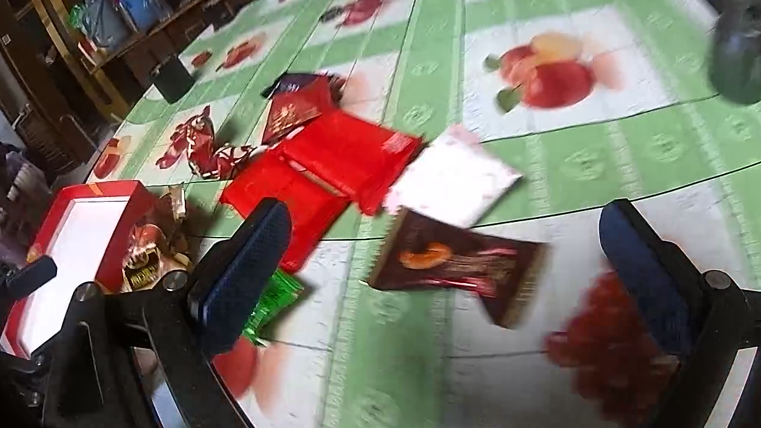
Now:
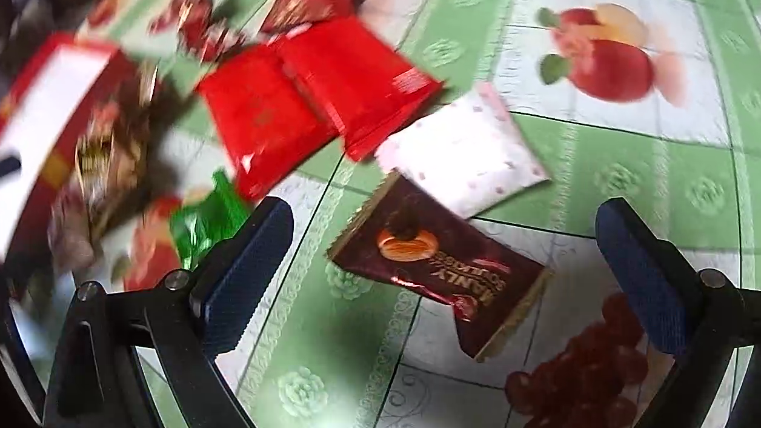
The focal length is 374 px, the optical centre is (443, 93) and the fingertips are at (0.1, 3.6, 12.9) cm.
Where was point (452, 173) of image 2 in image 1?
[448, 198]
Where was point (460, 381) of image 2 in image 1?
[504, 356]
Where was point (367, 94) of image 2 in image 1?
[365, 163]
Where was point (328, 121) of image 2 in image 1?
[340, 193]
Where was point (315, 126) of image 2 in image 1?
[331, 200]
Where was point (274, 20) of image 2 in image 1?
[272, 130]
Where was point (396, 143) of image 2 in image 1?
[398, 191]
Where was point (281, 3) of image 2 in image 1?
[274, 114]
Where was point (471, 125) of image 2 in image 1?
[450, 156]
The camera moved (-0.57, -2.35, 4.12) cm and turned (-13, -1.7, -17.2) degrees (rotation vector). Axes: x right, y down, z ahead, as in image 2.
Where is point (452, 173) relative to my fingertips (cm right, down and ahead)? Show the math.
In image 1: (448, 198)
Lens distortion: small
With the camera's turn undone = (448, 198) rotated by (13, 1.7, 17.2) degrees = (441, 110)
Shift in y = 110 - 173 = -63 px
Pixels from centre = 110 - 93 = 17 px
Depth = (focal length * move down - pixels from centre * move ahead) / shift = (374 * (-2.35) - 17 * 4.12) / (-63) = (-878.9 - 70.04) / (-63) = -948.94 / (-63) = 15.1 cm
Right of the camera = (x - centre x) * depth / focal length = (452 - 443) * 15.1 / 374 = 0.4 cm
Down from the camera = (y - centre y) * depth / focal length = (173 - 93) * 15.1 / 374 = 3.2 cm
From the fingertips = (right, down, depth) - fingertips = (0.4, 3.2, 15.1) - (0.1, 3.6, 12.9) = (0.3, -0.4, 2.2) cm
Would the fingertips close on that exact spot? no
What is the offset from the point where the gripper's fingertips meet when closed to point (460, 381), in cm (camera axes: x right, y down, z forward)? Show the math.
In image 1: (504, 356)
Lens distortion: too large to triangulate
Depth ≈ 10.8 cm
Right of the camera ≈ 0.6 cm
Down from the camera ≈ 10.6 cm
From the fingertips = (right, down, depth) - fingertips = (0.6, 10.6, 10.8) - (0.1, 3.6, 12.9) = (0.5, 7.0, -2.1) cm
Would the fingertips close on that exact spot? no
